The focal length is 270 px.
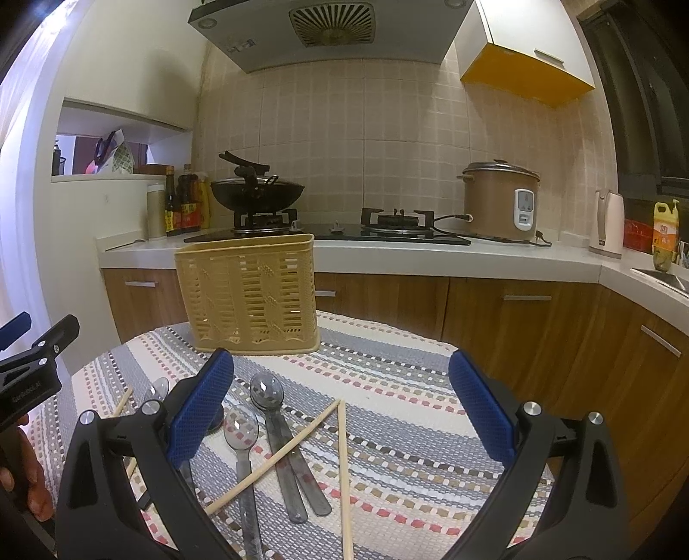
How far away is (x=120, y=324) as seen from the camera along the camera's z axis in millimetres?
646

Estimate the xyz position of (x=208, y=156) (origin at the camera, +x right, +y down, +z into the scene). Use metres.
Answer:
(-0.630, -0.579, 1.033)

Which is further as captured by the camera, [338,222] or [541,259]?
[338,222]

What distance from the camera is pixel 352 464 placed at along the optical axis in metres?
0.17

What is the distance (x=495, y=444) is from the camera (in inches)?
2.39

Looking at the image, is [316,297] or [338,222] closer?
[316,297]

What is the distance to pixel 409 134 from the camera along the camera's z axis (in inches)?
37.03

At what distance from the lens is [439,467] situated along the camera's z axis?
163 millimetres

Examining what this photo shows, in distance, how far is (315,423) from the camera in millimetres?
215

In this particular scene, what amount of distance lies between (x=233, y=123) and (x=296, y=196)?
59.6 cm

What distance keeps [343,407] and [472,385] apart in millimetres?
184

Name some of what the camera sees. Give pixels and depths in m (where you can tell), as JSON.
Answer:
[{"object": "rice cooker", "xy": [501, 200], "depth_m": 0.662}, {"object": "kitchen counter", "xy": [430, 254], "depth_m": 0.478}, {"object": "tan slotted utensil basket", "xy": [249, 295], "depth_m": 0.311}, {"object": "striped cloth", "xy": [396, 387], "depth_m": 0.266}, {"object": "white kettle", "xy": [607, 224]}]

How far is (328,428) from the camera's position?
0.704ft

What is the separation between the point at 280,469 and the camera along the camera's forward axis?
16.8 cm

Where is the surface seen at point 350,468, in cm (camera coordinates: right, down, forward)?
(0.6, 14.8, 17.1)

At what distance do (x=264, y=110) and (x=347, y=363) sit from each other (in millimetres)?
1125

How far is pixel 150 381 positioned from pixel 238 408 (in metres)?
0.14

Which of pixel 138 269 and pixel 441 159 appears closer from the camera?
pixel 138 269
